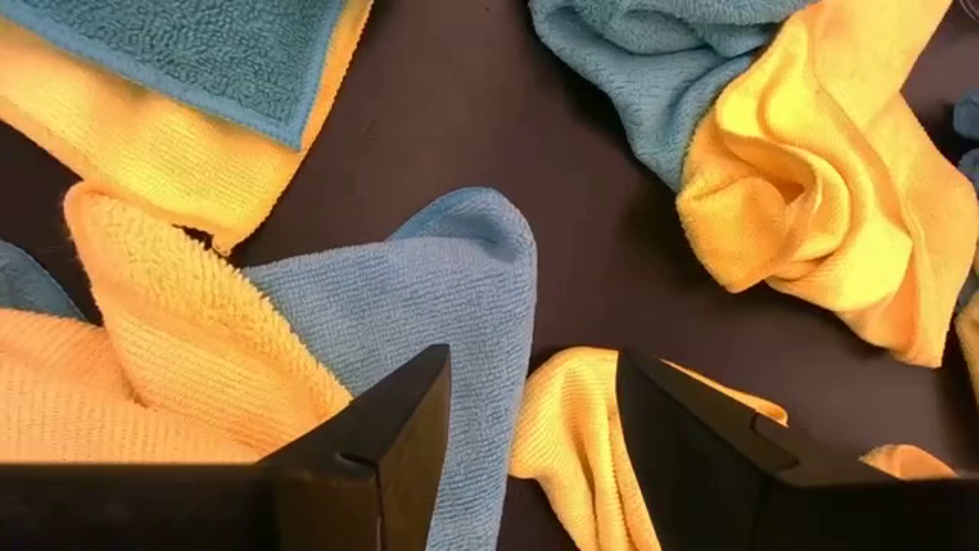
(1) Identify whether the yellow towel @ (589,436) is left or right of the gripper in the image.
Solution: Right.
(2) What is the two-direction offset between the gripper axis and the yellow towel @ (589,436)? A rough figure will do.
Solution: Right by 3 cm, down by 7 cm.
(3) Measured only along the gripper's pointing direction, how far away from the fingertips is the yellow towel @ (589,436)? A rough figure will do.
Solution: 6 cm.
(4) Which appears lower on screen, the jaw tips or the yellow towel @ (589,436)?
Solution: The yellow towel @ (589,436).
